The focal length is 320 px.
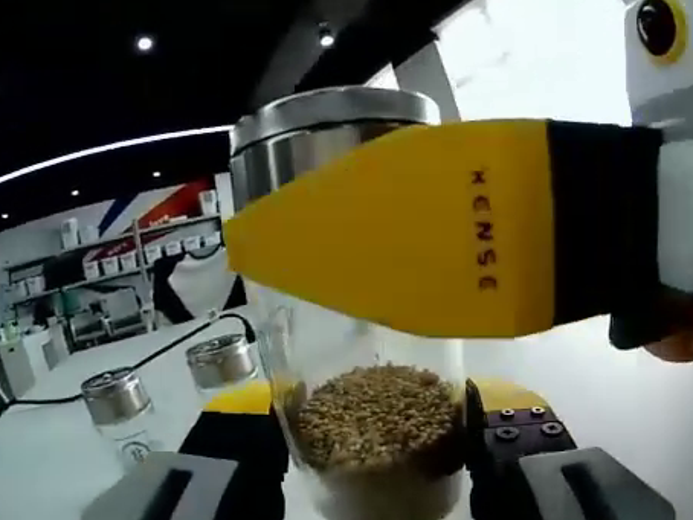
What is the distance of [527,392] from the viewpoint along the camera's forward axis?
88 mm

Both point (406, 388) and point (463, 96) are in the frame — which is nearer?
point (406, 388)

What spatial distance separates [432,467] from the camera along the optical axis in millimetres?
75

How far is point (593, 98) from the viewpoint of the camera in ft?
4.86

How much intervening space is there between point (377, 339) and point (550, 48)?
8.597ft

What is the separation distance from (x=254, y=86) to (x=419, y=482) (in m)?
4.01

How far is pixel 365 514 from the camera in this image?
0.07 m

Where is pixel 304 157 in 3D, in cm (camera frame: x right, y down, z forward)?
(-0.9, -2.1, 6.5)

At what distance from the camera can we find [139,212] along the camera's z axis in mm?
4449

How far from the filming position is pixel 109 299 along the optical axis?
138.59 inches

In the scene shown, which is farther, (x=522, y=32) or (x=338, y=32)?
(x=338, y=32)

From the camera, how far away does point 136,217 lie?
4.42 metres

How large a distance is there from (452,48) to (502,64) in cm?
58.3

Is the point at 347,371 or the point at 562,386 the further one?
the point at 562,386

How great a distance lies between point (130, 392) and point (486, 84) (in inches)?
112.46

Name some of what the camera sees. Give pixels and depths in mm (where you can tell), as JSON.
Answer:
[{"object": "white table", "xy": [32, 465]}, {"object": "seasoning bottle", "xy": [365, 381], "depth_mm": 75}]

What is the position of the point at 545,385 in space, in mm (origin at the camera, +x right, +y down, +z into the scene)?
(136, 91, 180)

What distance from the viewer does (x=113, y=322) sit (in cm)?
326.0
